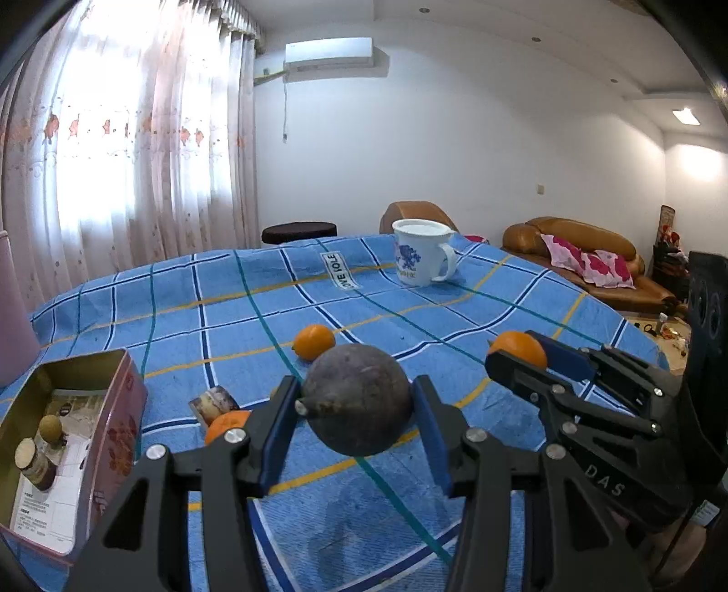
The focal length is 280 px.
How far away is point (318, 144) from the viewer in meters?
2.18

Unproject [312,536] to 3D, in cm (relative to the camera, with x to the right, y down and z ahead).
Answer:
(-2.4, 12.1, 11.2)

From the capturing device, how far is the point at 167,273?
37.3cm

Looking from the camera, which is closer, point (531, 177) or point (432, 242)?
point (432, 242)

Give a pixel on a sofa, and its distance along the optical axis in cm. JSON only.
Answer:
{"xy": [588, 234], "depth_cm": 198.0}

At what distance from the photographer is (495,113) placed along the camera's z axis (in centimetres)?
193.8

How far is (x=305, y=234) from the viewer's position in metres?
2.00

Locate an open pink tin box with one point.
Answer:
[68, 436]

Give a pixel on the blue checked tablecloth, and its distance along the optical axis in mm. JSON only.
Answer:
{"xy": [228, 310], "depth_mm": 362}

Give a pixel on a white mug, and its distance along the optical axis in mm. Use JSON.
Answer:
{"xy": [422, 257], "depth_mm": 429}

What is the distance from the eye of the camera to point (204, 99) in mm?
1273

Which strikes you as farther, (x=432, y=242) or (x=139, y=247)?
(x=139, y=247)

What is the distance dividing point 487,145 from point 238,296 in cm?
271.1

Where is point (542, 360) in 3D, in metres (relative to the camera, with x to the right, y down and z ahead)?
(0.110, 0.029, 0.135)

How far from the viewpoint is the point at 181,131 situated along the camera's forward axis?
3.830ft

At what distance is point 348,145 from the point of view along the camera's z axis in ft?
7.17

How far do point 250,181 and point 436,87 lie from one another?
6.313ft

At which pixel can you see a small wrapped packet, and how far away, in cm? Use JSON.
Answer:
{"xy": [213, 403], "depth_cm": 16.6}

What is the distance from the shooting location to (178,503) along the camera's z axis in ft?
0.17

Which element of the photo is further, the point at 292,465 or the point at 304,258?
the point at 304,258

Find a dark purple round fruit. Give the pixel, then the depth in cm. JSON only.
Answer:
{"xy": [358, 400], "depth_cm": 9.7}

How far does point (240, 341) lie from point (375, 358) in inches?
9.03

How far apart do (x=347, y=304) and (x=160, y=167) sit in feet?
4.80
